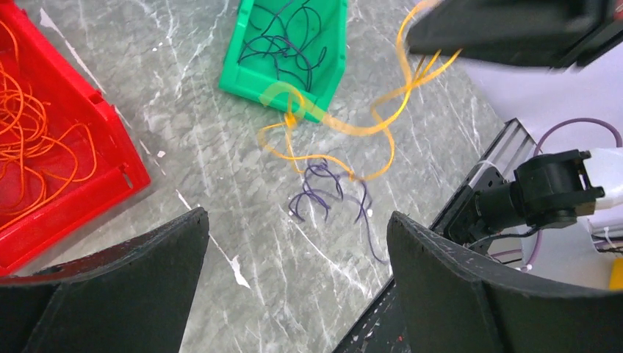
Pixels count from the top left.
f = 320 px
Query: Should you shift left or right to be lined up with the green plastic bin at (291,33)?
Result: left
Query: What's the depth of the green plastic bin at (291,33) in this frame (m)? Number only.
Result: 0.434
Query: Left or right: where is the red plastic bin at (42,70) relative to the jaws?
Result: left
Query: Along the approach direction, how far must the gripper still advance to reach the red plastic bin at (42,70) (m)? Number only.
Result: 0.119
